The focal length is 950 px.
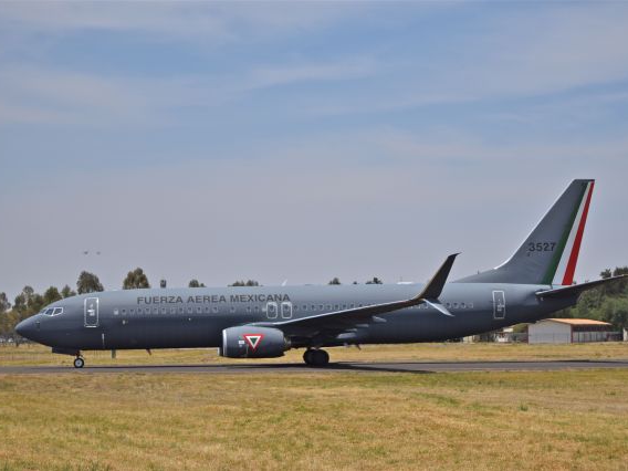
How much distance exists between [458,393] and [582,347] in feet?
113

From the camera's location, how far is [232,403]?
2665 cm

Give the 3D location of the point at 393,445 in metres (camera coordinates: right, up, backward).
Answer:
(1.64, -4.35, -19.72)

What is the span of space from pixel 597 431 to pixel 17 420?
13.6 m

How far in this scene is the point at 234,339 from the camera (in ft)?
133

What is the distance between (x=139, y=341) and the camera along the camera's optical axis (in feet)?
142

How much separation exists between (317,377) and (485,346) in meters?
32.4

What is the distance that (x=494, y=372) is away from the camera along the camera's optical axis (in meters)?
36.7

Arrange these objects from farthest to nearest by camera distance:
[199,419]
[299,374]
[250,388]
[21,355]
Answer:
[21,355] > [299,374] > [250,388] > [199,419]

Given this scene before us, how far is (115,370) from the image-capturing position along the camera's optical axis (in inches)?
1603

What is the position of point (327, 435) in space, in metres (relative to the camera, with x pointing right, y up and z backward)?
(0.30, -4.40, -20.94)

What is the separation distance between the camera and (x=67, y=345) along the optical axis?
43.3 metres

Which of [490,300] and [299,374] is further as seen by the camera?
[490,300]

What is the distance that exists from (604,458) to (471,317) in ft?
84.7

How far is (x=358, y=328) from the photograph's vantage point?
1692 inches

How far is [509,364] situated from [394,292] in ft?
20.1

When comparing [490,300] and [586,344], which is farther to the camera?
[586,344]

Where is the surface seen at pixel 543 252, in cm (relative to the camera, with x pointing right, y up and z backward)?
(1106, -83, -4568)

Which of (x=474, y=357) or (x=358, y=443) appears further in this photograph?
(x=474, y=357)

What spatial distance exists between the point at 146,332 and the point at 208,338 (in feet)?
9.17

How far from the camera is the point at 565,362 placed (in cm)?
4352

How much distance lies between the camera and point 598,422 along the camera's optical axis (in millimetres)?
22344

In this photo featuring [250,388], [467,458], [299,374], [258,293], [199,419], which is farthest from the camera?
[258,293]
